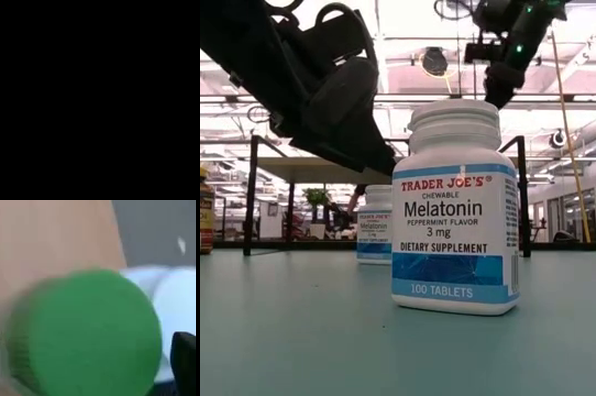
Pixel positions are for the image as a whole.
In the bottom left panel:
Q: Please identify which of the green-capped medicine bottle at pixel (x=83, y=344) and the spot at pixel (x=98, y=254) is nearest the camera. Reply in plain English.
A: The green-capped medicine bottle at pixel (x=83, y=344) and the spot at pixel (x=98, y=254) differ in depth, and the closer of them is the green-capped medicine bottle at pixel (x=83, y=344).
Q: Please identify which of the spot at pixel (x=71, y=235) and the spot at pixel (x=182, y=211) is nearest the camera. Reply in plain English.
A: The spot at pixel (x=71, y=235) and the spot at pixel (x=182, y=211) differ in depth, and the closer of them is the spot at pixel (x=71, y=235).
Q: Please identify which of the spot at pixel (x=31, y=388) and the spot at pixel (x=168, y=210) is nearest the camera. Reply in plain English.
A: The spot at pixel (x=31, y=388) and the spot at pixel (x=168, y=210) differ in depth, and the closer of them is the spot at pixel (x=31, y=388).
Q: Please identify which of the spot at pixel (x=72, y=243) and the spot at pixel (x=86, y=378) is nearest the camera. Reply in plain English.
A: The spot at pixel (x=72, y=243) and the spot at pixel (x=86, y=378) differ in depth, and the closer of them is the spot at pixel (x=86, y=378).
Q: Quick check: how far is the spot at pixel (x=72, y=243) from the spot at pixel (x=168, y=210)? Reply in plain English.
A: The spot at pixel (x=72, y=243) and the spot at pixel (x=168, y=210) sit about 1.407 metres from each other.
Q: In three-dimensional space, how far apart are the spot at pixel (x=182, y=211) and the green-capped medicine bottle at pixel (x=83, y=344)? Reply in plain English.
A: The straight-line distance between the spot at pixel (x=182, y=211) and the green-capped medicine bottle at pixel (x=83, y=344) is 1.564 metres.
